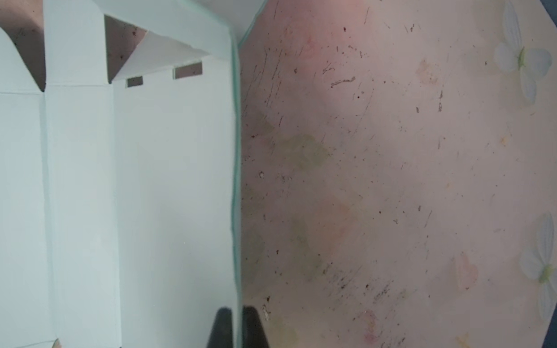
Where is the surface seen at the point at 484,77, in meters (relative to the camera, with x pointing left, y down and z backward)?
(-0.229, -0.105, -0.378)

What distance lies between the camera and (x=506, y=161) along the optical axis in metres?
0.395

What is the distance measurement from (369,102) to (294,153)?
0.093m

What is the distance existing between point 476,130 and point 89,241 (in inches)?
15.46

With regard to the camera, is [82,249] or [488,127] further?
[488,127]

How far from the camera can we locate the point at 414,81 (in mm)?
325

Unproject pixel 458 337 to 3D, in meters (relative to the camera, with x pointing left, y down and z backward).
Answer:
(-0.177, 0.152, -0.351)

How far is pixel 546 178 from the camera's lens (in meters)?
0.432

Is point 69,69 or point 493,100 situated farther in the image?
point 493,100

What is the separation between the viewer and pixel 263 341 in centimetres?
8.2

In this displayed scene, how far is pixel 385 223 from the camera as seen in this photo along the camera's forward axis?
30.5 centimetres

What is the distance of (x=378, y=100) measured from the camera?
30.3 centimetres

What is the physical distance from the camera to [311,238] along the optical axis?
26.6 cm

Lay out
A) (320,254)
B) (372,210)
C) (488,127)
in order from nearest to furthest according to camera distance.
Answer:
(320,254) → (372,210) → (488,127)

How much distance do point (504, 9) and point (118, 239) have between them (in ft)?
1.583

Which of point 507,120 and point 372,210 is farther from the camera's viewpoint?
point 507,120

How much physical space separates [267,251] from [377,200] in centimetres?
11.9

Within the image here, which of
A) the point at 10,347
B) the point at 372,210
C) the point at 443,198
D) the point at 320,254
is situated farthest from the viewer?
the point at 443,198

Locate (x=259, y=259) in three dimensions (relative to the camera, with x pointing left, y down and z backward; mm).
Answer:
(17, 62, -242)

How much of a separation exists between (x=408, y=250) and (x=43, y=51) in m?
0.337

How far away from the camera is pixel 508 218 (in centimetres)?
39.4

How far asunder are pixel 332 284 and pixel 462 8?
31.7 cm

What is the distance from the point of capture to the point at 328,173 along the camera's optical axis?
274mm
